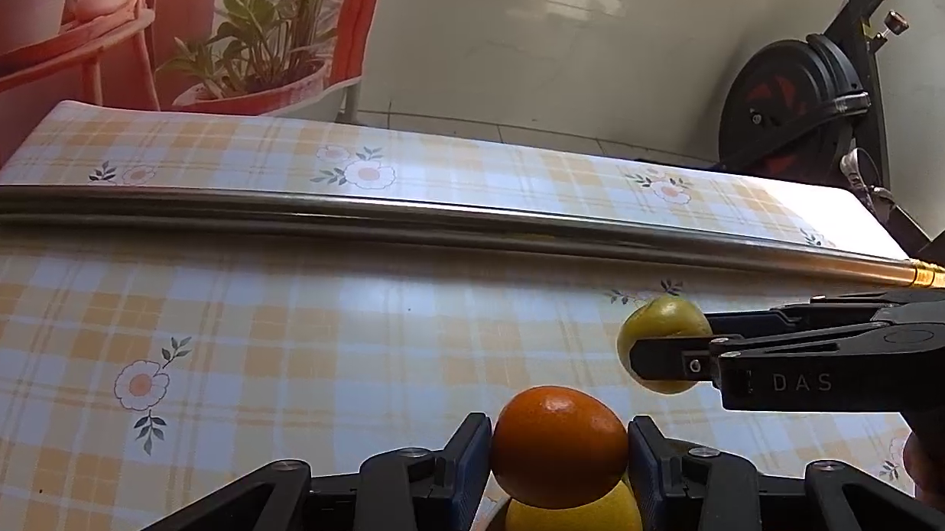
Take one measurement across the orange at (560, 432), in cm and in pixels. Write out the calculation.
Actual span ≈ 3.1 cm
Opposite edges: (553, 509), (565, 387)
Span in the image = √((565 - 553)² + (509 - 387)²) = 123 px
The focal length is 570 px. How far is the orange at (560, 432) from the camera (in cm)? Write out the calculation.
Depth = focal length · actual span / span in the image = 570 · 3.1 / 123 = 14.4 cm
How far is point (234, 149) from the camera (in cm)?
38.0
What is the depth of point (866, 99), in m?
1.043
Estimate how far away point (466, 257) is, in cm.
36.6
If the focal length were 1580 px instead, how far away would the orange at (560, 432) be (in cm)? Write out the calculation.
Depth = focal length · actual span / span in the image = 1580 · 3.1 / 123 = 39.8 cm
